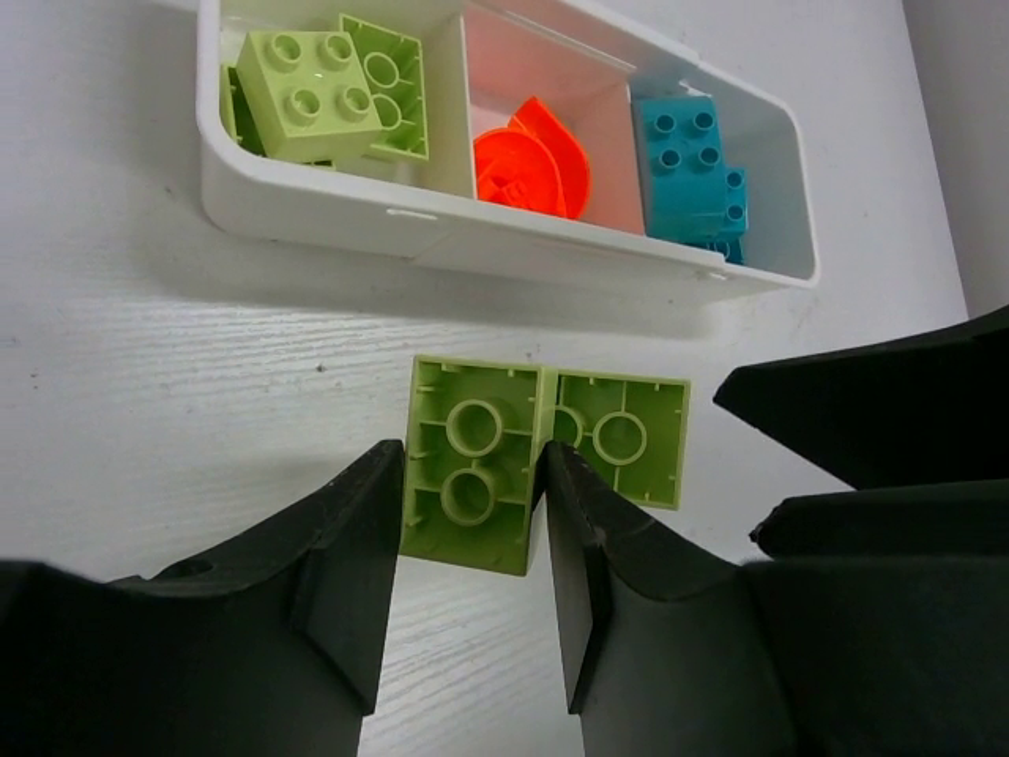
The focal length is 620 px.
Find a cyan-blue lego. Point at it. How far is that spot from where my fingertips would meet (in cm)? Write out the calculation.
Where the fingertips would meet: pixel (483, 454), depth ≈ 14.9 cm
Cyan-blue lego: pixel (696, 197), depth ≈ 25.1 cm
Ahead = object depth - fingertip depth = 25.1 - 14.9 = 10.2 cm
Right of the fingertips ≈ 8.3 cm
Down from the fingertips ≈ -9.4 cm
Straight-line distance = sqrt(ahead^2 + right^2 + down^2) = sqrt(10.2^2 + 8.3^2 + (-9.4)^2) = 16.2 cm
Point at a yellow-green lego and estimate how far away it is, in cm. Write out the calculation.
Location: (303, 79)
Edges: (252, 113), (362, 75)
Apparent size = sqrt((362 - 252)^2 + (113 - 75)^2) = 116 px
Real size ≈ 3.5 cm
Depth = focal length * real size / apparent size = 620 * 3.5 / 116 = 18.7 cm
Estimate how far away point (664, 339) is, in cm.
32.3
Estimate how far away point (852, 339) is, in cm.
44.5
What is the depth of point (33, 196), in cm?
17.4
